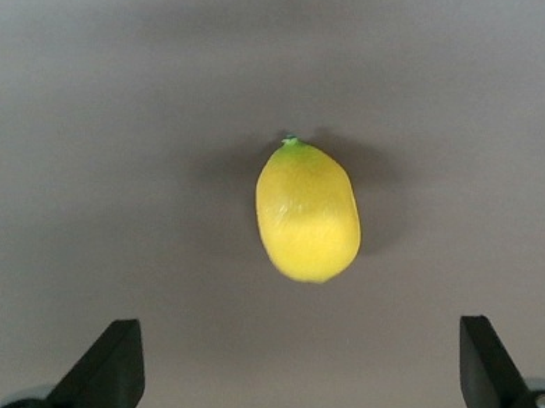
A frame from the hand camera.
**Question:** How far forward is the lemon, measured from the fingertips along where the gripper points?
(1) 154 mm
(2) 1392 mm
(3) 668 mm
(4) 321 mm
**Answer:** (1)

